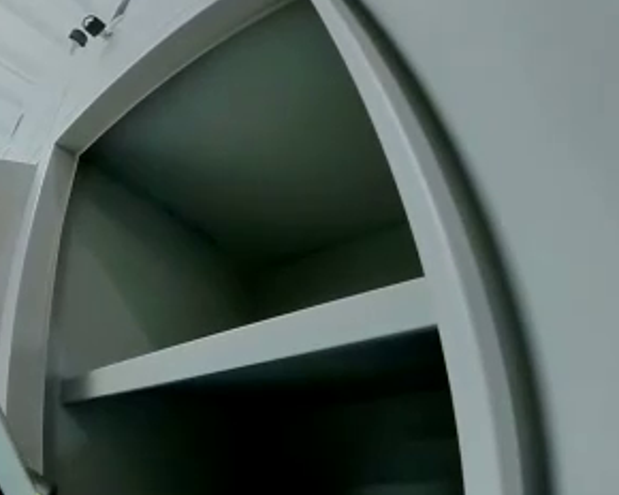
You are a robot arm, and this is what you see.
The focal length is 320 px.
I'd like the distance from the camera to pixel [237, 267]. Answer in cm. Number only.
53.1

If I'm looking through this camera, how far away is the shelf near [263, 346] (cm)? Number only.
14.4

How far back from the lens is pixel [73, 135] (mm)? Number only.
254

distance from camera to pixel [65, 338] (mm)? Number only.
213

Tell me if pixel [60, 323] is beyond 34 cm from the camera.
no

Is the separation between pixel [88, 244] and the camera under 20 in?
yes

